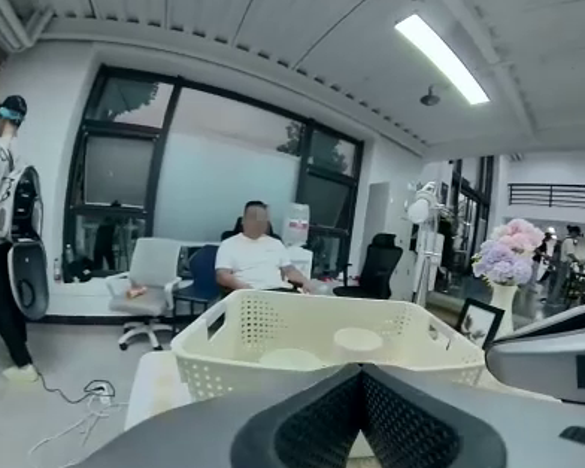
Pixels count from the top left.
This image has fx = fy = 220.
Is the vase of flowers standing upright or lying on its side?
The vase is standing upright.

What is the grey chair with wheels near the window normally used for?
It is normally used for sitting on, for example while working at a desk.

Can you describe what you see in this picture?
A man in a white T-shirt sits by large dark-framed windows in a bright room, with a cream plastic basket in front of your dark gripper, office chairs around him and a vase of pink and purple flowers to the right.

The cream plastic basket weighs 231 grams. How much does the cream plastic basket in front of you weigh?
231 grams

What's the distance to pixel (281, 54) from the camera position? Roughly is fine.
7 feet.

